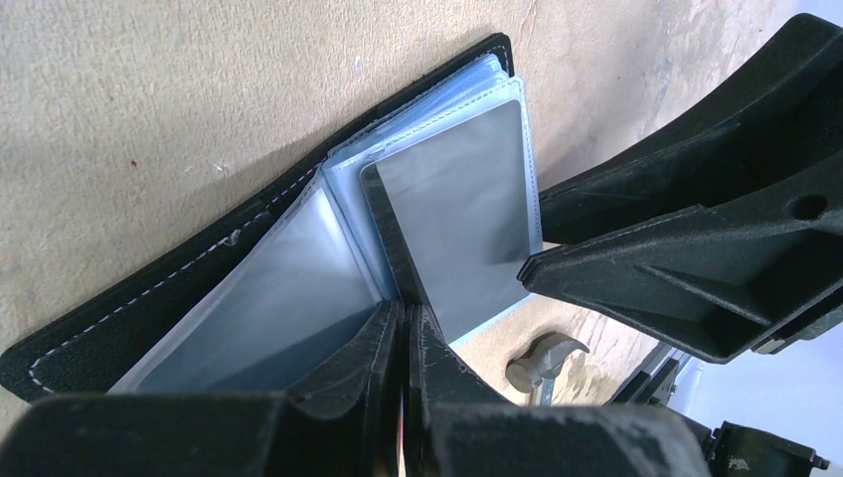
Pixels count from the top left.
Determine whether the black cover at column 78, row 355 is within 6 centimetres of the end-effector fingertips. (Y/N)
N
